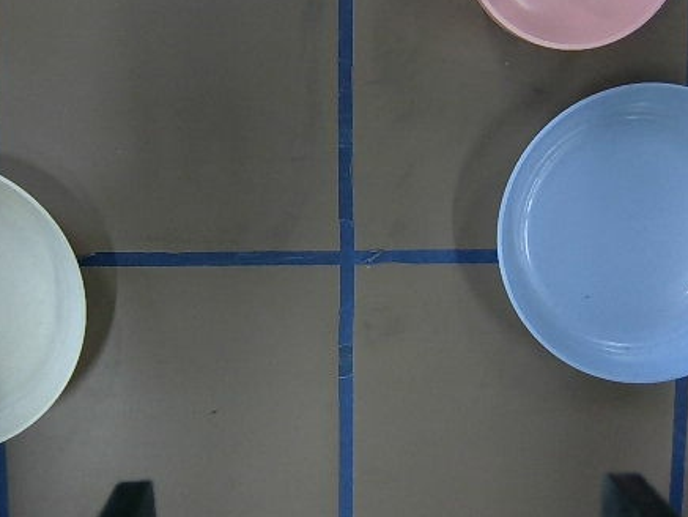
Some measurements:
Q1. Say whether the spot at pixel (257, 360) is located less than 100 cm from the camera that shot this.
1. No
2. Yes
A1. 2.

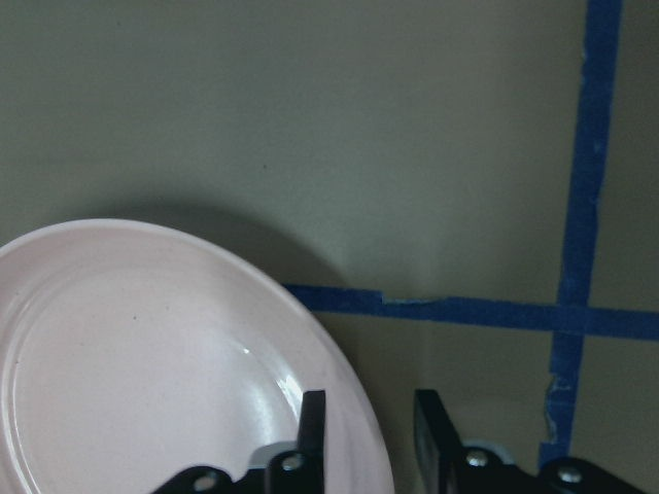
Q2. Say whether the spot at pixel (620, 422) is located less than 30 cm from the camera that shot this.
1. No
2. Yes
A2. 2.

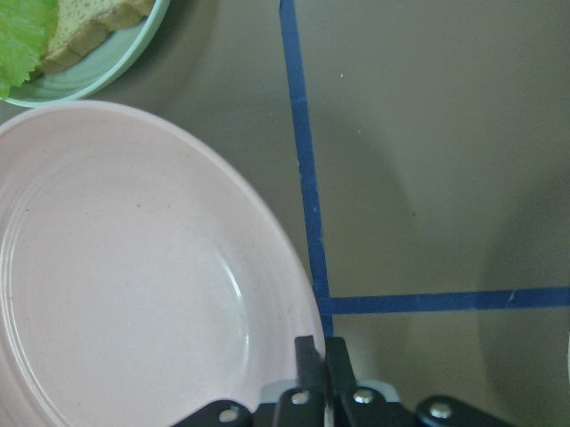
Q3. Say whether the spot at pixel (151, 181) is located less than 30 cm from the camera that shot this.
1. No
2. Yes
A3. 2.

